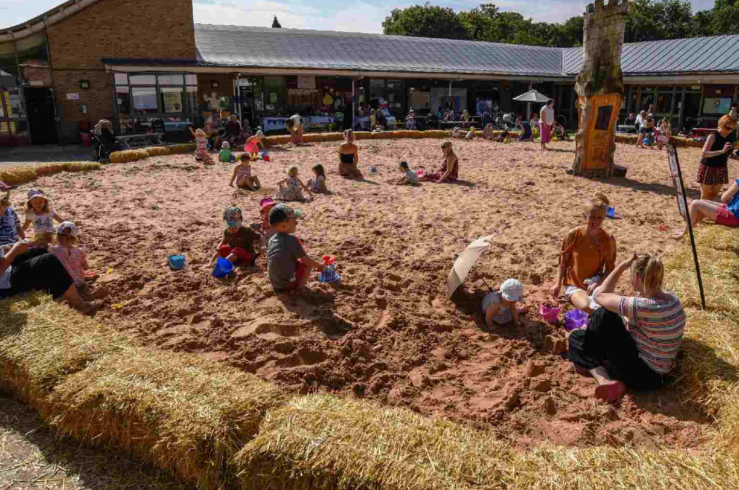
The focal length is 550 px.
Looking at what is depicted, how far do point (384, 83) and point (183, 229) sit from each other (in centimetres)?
2179

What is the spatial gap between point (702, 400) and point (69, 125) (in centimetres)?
2511

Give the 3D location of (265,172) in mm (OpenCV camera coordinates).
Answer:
(-2669, -1869, 14326)

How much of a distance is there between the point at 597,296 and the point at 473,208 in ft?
19.0

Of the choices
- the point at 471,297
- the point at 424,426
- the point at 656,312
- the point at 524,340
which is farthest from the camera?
the point at 471,297

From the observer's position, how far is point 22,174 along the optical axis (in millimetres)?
13935

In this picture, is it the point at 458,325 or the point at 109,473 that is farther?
the point at 458,325

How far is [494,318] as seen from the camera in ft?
17.8

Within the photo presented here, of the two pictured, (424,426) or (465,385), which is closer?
(424,426)

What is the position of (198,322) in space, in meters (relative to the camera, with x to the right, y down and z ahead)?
(-1.71, 0.78, 5.56)

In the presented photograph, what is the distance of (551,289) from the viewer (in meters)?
6.12

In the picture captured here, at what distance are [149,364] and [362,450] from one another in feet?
6.12

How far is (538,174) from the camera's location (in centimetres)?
1359

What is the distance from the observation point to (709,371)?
4.10 metres

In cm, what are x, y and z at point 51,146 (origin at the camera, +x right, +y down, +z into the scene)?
(-1296, -404, 2303)

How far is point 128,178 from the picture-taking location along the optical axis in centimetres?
1393

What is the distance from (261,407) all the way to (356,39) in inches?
1133

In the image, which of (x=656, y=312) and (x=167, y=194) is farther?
(x=167, y=194)

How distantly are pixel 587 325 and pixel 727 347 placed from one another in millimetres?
1106

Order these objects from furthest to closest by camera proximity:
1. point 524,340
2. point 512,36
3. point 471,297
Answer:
point 512,36, point 471,297, point 524,340

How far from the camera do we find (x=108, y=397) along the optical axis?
12.0 ft

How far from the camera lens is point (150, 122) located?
2284cm

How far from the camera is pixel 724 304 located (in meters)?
5.33
